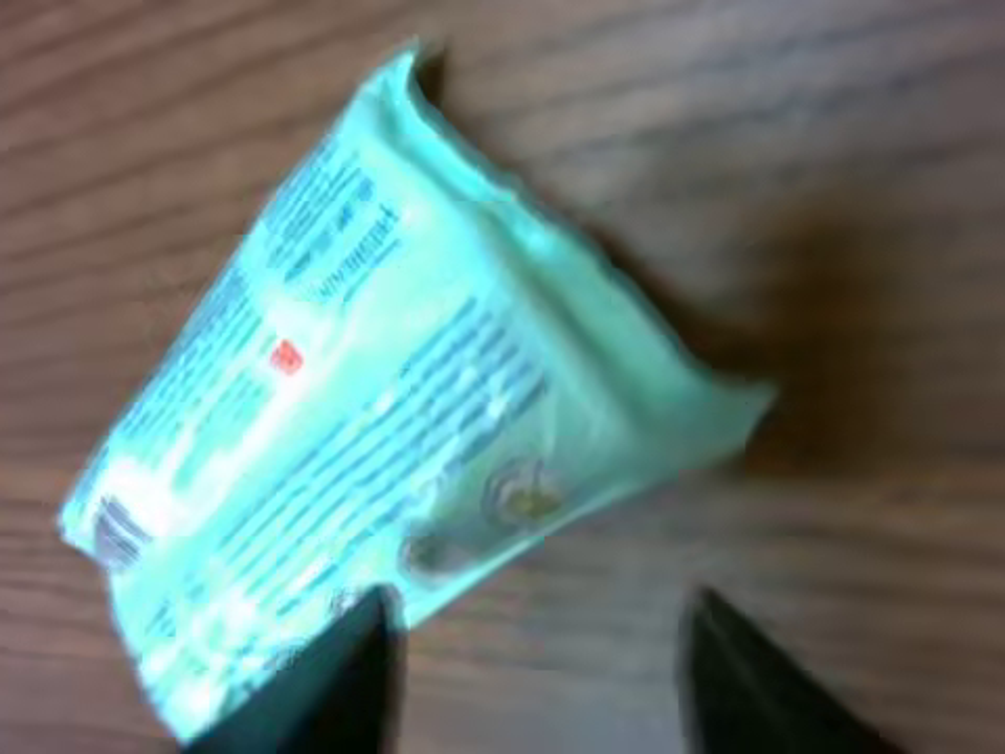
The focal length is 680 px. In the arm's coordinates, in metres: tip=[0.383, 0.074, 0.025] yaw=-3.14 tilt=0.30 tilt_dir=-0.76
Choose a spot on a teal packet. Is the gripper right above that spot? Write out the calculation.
Teal packet: at (426, 386)
Going straight down, the gripper lands at: (576, 526)
Error right in the image ~ -0.018 m
Error up in the image ~ 0.031 m
Image right, in the arm's axes = (cos(yaw), sin(yaw)) = (cos(-3.14), sin(-3.14)) = (-1.000, -0.002)
Image up, in the arm's axes = (-sin(yaw), cos(yaw)) = (0.002, -1.000)
Move = error right * image right + error up * image up = -0.018 * (-1.000, -0.002) + 0.031 * (0.002, -1.000) = (0.018, -0.031) m
Target = tip + move = (0.383, 0.074) + (0.018, -0.031) = (0.401, 0.043) m
Length of the move = sqrt(0.018**2 + (-0.031)**2) = 0.036 m
Lined up (within 0.02 m)? 0.036 >= 0.02, so no
